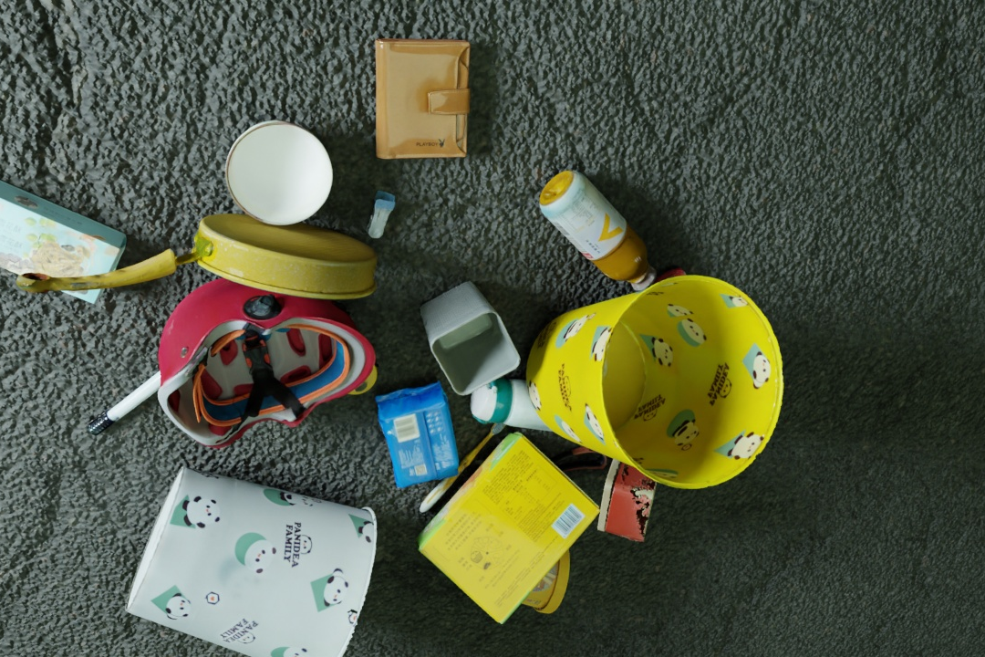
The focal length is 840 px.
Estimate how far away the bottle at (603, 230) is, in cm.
105.4
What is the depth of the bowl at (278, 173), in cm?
92.7
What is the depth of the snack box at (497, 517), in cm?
115.6
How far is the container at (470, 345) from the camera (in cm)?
104.4
